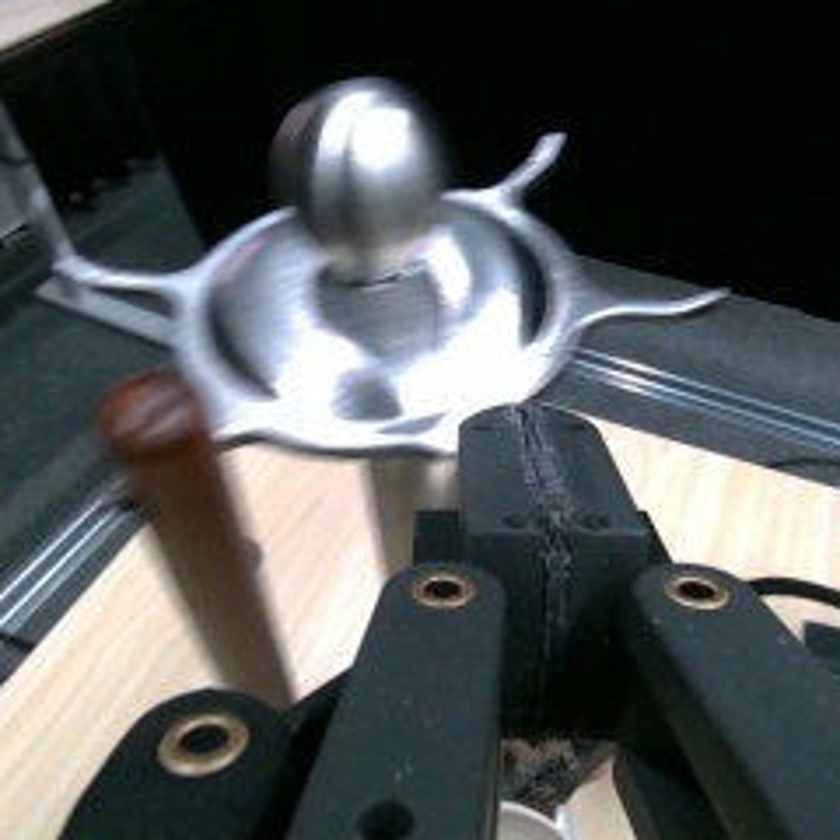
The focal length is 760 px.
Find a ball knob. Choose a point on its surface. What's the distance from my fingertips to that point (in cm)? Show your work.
Where the fingertips would meet: pixel (519, 470), depth: about 11.4 cm
Ball knob: pixel (358, 166), depth: about 12.7 cm
Forward = object depth - fingertip depth = 12.7 - 11.4 = 1.3 cm
Right of the fingertips: about -2.6 cm
Down from the fingertips: about -5.0 cm
Distance = sqrt(forward^2 + right^2 + down^2) = sqrt(1.3^2 + (-2.6)^2 + (-5.0)^2) = 5.8 cm
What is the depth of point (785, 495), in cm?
59.9
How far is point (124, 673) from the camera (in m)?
0.520
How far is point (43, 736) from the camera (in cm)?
49.2
